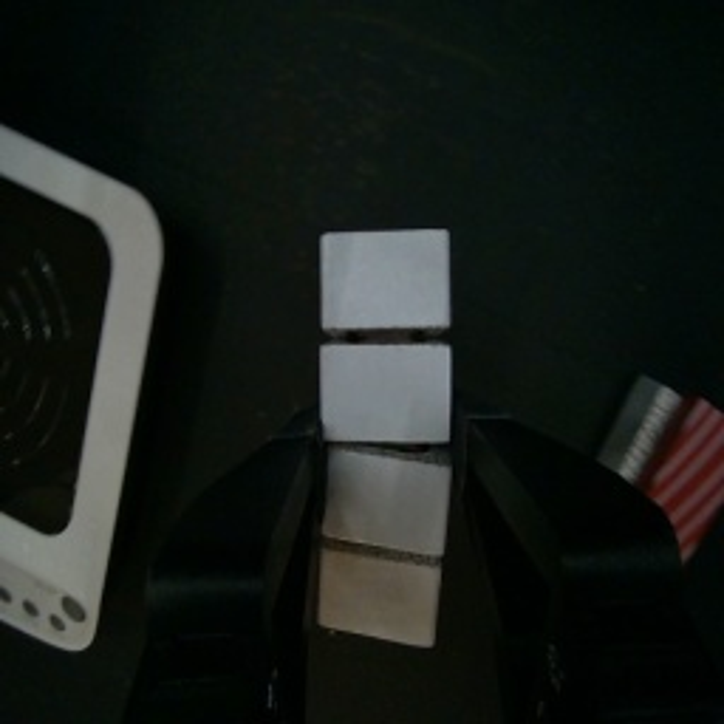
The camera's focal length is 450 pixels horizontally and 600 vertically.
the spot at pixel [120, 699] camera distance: 0.254 m
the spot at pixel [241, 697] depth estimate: 0.065 m
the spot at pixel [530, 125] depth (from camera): 0.200 m
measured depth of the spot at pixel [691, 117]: 0.192 m
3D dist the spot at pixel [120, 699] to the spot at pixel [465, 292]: 0.259 m
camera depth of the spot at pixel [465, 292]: 0.210 m
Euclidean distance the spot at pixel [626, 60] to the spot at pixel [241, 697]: 0.229 m
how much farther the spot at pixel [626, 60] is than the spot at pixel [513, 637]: 0.092 m
